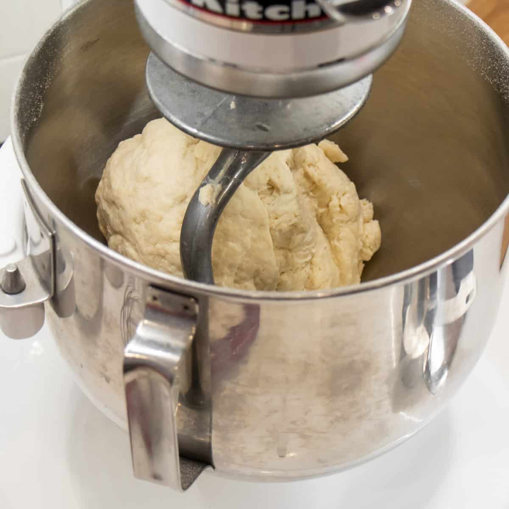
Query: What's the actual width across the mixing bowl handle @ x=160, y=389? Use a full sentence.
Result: The estimated width of the mixing bowl handle @ x=160, y=389 is 22 mm.
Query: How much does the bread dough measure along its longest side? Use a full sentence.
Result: The real-world length of the bread dough comes to approximately 160 mm.
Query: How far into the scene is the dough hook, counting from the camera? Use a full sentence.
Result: Judging by eye, the dough hook is 459 mm from the camera.
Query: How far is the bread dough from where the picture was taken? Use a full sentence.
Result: In camera coordinates, the bread dough has a depth of 615 mm.
